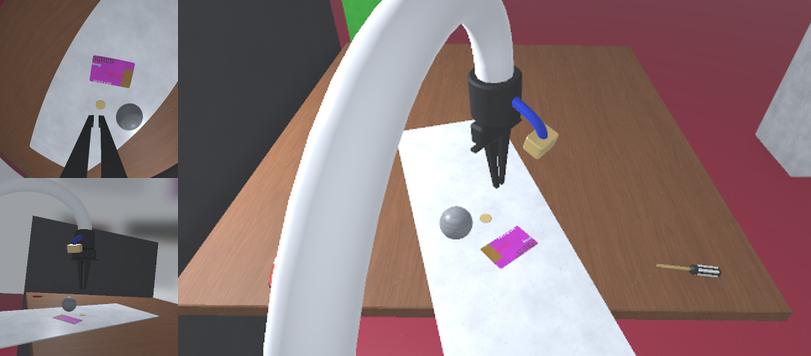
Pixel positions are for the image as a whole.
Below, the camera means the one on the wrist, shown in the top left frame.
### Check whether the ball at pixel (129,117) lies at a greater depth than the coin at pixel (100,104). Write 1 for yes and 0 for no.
0

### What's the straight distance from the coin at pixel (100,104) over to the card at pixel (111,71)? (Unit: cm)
7.6 cm or so.

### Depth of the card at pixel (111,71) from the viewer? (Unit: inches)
That's 8.1 in.

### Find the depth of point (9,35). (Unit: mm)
Roughly 217 mm from the viewpoint.

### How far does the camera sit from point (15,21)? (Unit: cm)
The depth is 20.2 cm.

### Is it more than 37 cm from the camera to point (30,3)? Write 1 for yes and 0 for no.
0

